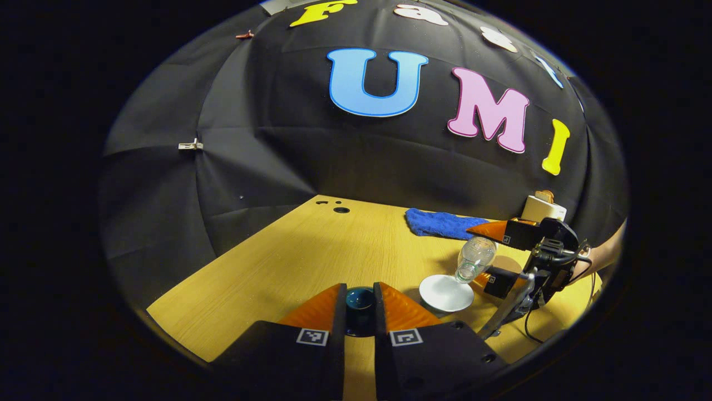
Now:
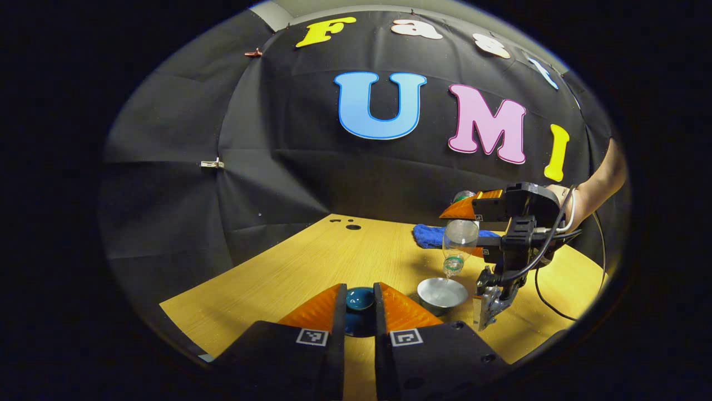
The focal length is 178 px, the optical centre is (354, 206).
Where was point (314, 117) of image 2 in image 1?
[302, 92]
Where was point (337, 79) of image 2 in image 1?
[330, 54]
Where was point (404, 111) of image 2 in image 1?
[401, 89]
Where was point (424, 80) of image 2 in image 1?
[425, 60]
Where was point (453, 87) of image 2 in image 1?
[456, 69]
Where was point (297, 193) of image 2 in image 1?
[281, 174]
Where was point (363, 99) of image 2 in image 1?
[357, 75]
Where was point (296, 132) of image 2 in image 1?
[281, 109]
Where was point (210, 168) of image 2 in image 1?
[188, 150]
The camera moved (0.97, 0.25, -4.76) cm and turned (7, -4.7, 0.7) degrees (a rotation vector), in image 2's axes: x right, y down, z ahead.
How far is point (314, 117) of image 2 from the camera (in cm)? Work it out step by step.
In image 1: (302, 92)
Lens distortion: too large to triangulate
Depth by eye ≈ 59.1 cm
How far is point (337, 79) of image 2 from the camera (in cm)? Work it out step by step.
In image 1: (330, 54)
Lens distortion: too large to triangulate
Depth by eye ≈ 50.7 cm
